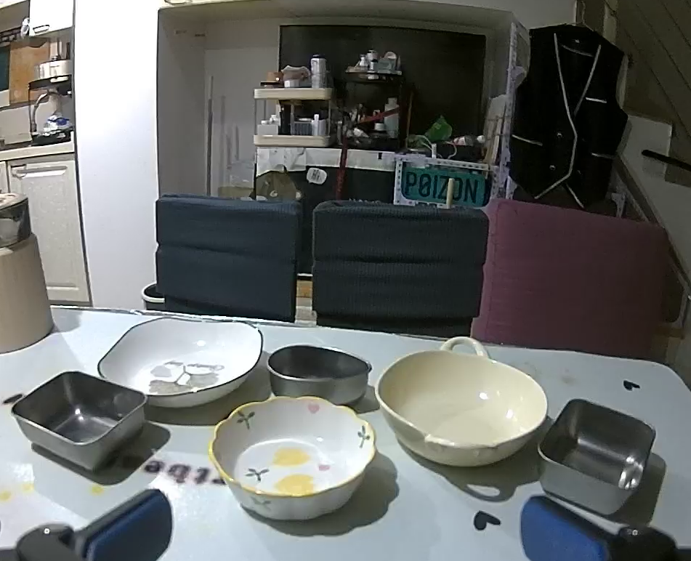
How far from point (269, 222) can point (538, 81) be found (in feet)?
4.30

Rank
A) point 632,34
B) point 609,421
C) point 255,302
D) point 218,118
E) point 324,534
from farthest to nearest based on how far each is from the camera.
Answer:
point 218,118
point 632,34
point 255,302
point 609,421
point 324,534

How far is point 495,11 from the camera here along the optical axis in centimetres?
183.9

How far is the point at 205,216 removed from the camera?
117.0 cm

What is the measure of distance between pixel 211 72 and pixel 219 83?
0.07 meters

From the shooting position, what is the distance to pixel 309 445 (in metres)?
0.50

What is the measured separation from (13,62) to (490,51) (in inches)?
102.28

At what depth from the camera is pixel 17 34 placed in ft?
8.26

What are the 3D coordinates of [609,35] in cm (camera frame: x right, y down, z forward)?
(100.2, -99.7, 177.8)

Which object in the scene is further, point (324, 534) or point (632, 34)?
point (632, 34)

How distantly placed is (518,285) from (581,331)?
1.083ft

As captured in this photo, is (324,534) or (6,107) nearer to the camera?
(324,534)

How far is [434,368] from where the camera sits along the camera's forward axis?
0.59 metres

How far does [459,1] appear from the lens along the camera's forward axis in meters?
1.82

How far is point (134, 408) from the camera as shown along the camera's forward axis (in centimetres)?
51.5

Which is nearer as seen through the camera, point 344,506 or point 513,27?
point 344,506

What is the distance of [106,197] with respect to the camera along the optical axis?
7.466ft

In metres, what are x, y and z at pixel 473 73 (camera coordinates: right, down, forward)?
(0.569, -0.960, 2.299)

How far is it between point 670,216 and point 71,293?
2788mm

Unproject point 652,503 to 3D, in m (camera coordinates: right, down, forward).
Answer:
(0.304, 0.207, 0.435)

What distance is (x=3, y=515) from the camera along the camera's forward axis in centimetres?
38.3

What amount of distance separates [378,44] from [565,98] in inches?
34.99

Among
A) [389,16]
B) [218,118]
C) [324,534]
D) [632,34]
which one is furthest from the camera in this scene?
[218,118]
